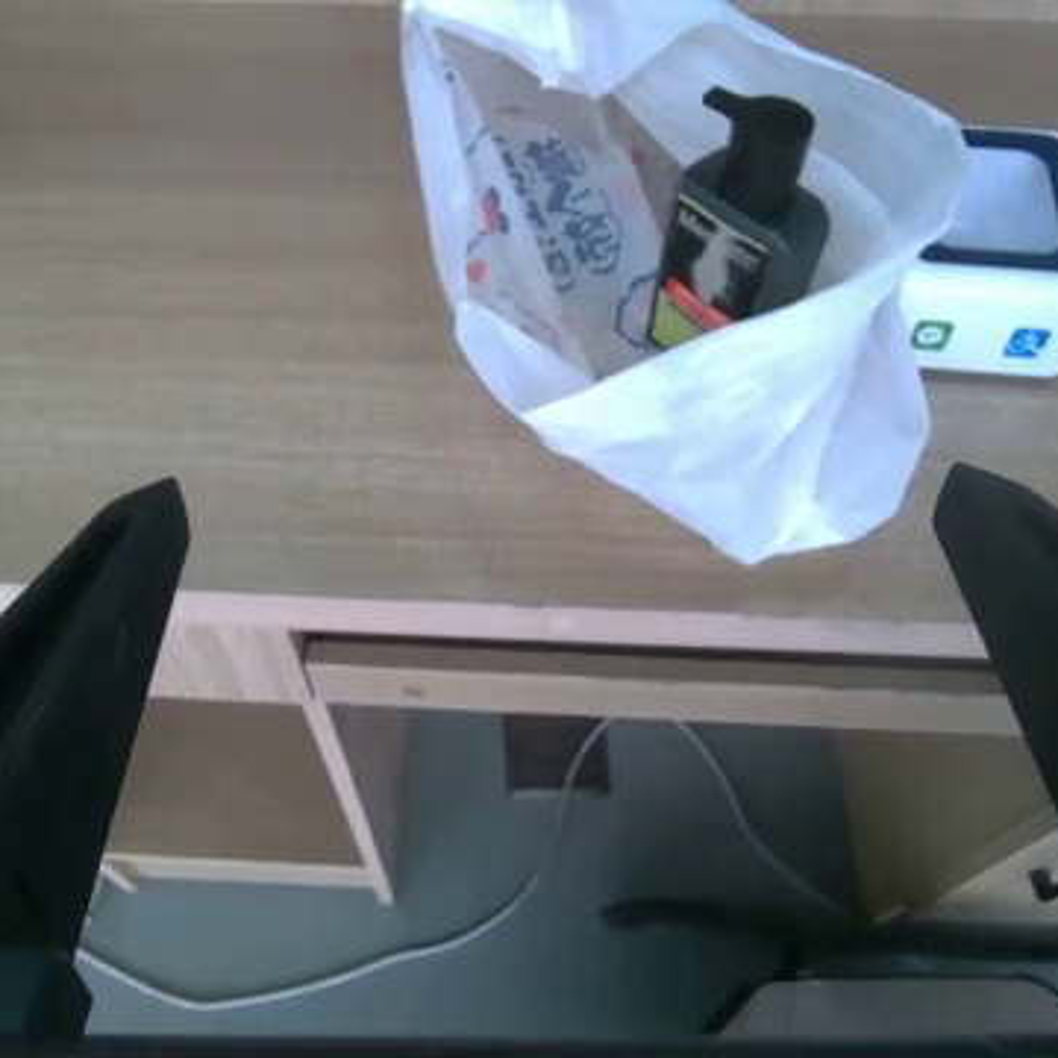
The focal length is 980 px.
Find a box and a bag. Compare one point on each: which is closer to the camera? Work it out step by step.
Box: pixel (1000, 298), depth ~ 42.7 cm
Bag: pixel (756, 427), depth ~ 34.5 cm
Comparison: 34.5 < 42.7
Closer: bag
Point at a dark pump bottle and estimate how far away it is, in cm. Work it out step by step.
Location: (750, 224)
Edge pixels: (674, 213), (824, 243)
Apparent span = sqrt((824 - 674)**2 + (243 - 213)**2) = 153 px
True span ~ 6.1 cm
Distance = focal length * true span / apparent span = 980 * 6.1 / 153 = 39.1 cm
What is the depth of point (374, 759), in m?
0.792
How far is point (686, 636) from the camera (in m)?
0.399
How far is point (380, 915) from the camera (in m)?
0.985
